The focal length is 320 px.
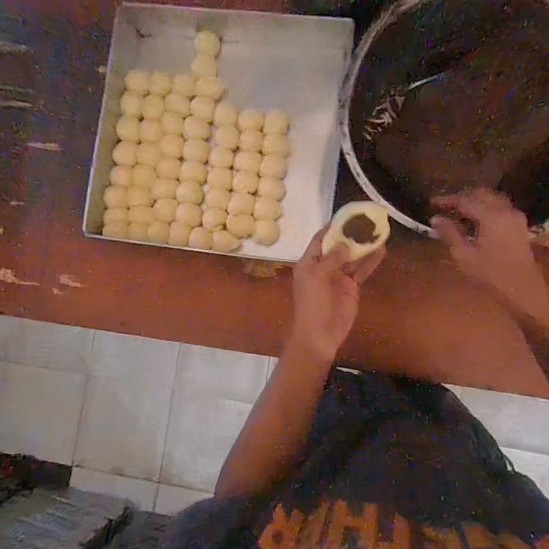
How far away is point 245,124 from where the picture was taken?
582 millimetres

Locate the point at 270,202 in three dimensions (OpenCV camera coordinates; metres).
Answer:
(-0.006, -0.128, 0.574)

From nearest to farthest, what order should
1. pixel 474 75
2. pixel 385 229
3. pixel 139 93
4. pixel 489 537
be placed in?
pixel 489 537 → pixel 385 229 → pixel 474 75 → pixel 139 93

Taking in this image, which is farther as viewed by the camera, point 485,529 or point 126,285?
point 126,285

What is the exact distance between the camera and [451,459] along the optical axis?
0.866ft

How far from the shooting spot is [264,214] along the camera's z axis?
57.1cm

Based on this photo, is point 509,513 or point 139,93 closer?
point 509,513

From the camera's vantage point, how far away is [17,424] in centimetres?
30.7

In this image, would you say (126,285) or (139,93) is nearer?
(126,285)

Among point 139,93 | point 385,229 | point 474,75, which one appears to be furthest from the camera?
point 139,93

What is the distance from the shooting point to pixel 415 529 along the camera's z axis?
226 millimetres

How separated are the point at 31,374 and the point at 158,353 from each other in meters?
0.182

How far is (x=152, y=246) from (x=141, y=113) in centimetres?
25.8

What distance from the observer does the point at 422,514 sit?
23.7cm

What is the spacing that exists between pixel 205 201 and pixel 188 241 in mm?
79

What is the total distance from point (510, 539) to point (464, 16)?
1.999ft

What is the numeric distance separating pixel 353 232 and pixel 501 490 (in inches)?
9.30

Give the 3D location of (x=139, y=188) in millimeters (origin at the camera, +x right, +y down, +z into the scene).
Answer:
(-237, -152, 574)

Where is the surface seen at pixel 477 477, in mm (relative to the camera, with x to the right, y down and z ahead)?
(159, 159, 247)

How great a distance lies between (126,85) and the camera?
583 millimetres

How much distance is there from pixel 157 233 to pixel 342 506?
487 millimetres

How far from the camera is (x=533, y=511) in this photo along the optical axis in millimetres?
217

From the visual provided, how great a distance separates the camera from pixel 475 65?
477mm
